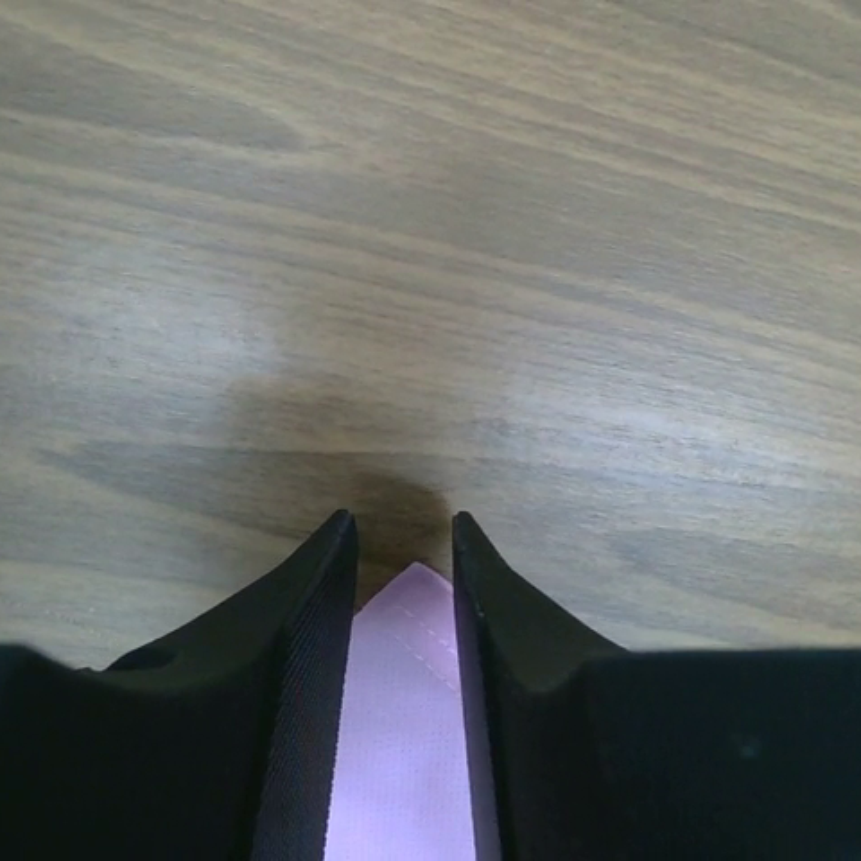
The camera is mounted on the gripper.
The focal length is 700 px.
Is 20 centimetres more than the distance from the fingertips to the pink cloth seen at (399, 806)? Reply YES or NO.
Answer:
YES.
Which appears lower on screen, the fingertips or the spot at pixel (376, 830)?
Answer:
The spot at pixel (376, 830).
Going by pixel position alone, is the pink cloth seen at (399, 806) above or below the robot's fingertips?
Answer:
Below.
